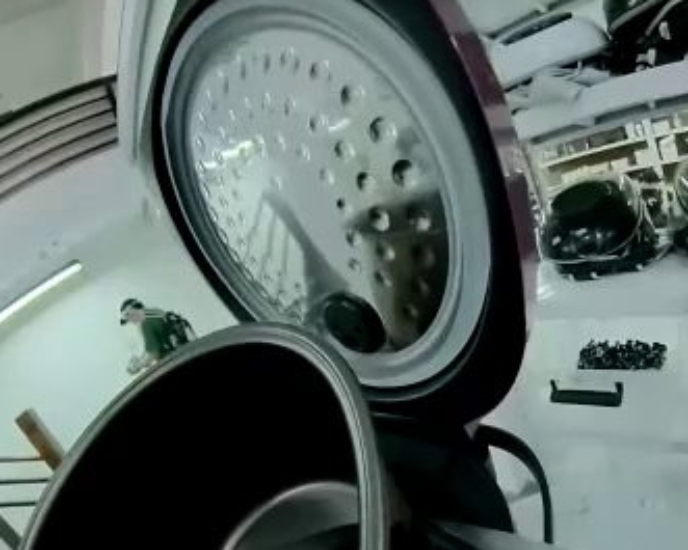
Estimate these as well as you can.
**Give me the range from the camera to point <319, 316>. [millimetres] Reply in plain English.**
From the lens, point <319, 316> is about 211mm away.

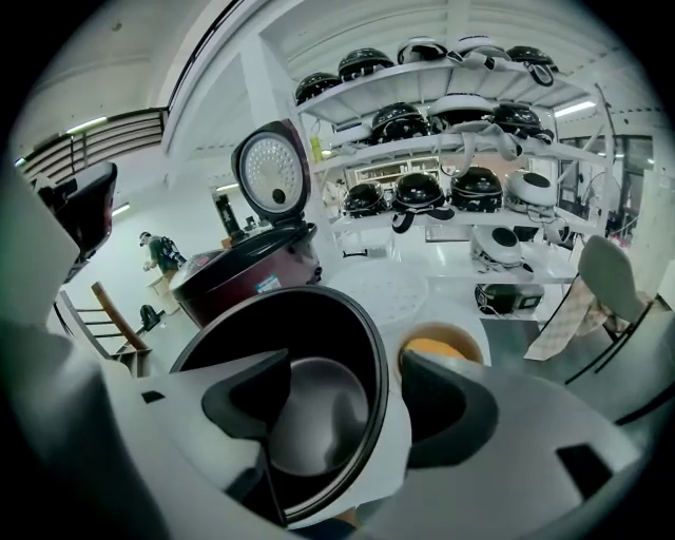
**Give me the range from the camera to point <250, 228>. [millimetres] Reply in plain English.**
From the lens, point <250, 228> is about 5878mm away.

